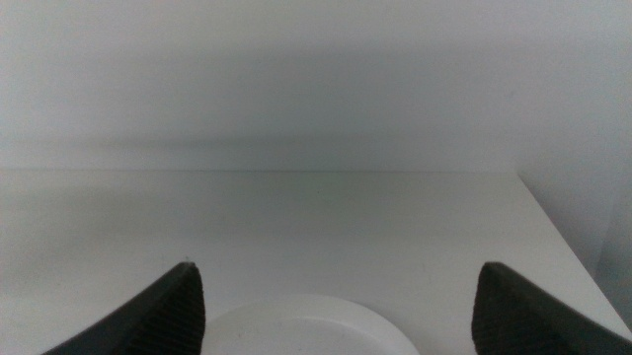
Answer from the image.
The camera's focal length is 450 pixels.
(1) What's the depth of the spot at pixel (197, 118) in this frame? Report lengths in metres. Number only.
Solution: 0.647
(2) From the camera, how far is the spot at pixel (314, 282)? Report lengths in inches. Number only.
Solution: 16.7
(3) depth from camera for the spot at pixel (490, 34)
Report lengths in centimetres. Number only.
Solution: 56.3
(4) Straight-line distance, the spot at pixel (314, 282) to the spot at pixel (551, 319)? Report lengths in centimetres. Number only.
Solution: 34.7
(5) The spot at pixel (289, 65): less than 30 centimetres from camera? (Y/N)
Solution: N
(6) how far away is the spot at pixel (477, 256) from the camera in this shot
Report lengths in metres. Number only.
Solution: 0.455
